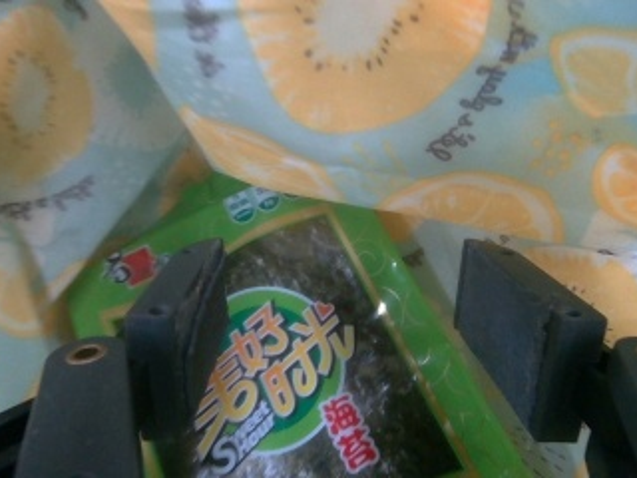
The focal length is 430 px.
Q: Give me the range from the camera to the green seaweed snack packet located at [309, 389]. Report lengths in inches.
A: I'd say 5.2 in.
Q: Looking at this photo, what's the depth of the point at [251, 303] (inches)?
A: I'd say 5.6 in.
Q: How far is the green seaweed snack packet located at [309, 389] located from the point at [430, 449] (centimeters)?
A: 3.8 cm
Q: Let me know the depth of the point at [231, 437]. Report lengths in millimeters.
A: Maybe 128 mm.
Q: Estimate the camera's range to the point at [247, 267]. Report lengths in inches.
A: Estimated at 5.7 in.
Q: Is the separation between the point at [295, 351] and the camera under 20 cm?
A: yes
